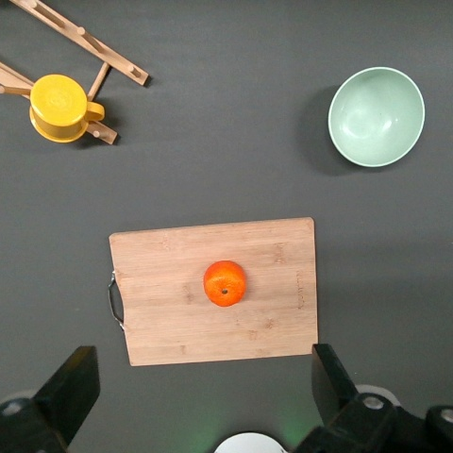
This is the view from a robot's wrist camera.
[request] How far forward is the yellow cup, measured from the fingertips along where the gripper points?
[reply] 313 mm
[request] For a straight-on approach to the yellow cup, what lateral and vertical repositioning does the gripper need first?
[reply] 202 mm left; 185 mm up
[request] How far off is the orange from the hand's fingertips?
[reply] 384 mm
